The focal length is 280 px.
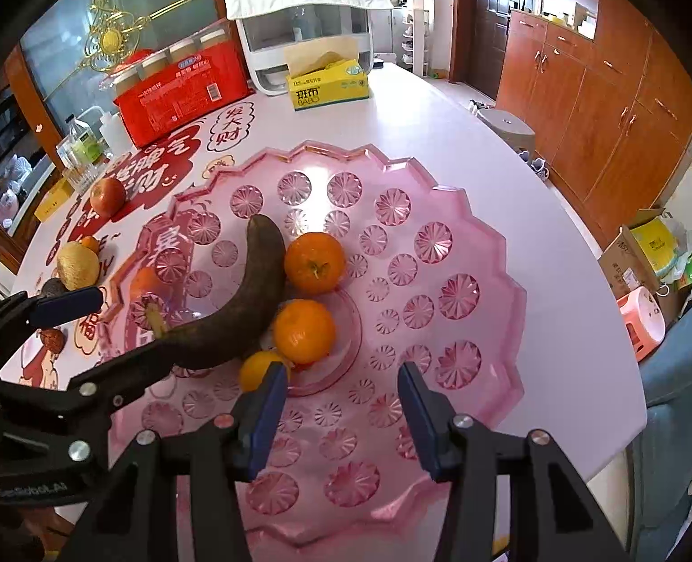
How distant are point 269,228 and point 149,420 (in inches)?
6.40

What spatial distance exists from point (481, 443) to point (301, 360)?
0.12m

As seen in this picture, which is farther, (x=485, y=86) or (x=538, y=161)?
(x=485, y=86)

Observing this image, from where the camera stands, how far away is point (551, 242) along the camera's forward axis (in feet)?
0.75

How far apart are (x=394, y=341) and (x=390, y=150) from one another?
9.67 inches

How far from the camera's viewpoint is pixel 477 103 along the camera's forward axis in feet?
5.80

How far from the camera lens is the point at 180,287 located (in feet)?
0.63

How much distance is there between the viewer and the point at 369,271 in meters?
0.21

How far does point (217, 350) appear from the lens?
161 millimetres

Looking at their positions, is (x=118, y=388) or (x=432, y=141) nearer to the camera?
(x=118, y=388)

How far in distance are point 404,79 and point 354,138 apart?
304 mm

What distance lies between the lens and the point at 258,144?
1.144 feet

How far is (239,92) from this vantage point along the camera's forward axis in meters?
0.47

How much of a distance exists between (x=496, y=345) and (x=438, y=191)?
0.354 feet

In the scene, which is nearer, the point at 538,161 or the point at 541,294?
the point at 541,294

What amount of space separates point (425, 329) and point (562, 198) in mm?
1790

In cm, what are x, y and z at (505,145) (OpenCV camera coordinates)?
(23.2, -20.1, 31.8)

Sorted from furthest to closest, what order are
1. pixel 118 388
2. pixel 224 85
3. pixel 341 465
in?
1. pixel 224 85
2. pixel 341 465
3. pixel 118 388

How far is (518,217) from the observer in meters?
0.25

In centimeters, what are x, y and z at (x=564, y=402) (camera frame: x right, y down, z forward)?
(17.5, 9.3, 15.0)

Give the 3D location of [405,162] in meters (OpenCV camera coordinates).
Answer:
(0.043, -0.087, 0.185)

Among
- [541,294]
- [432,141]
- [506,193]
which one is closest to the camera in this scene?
[541,294]

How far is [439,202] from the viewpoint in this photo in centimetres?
17.5
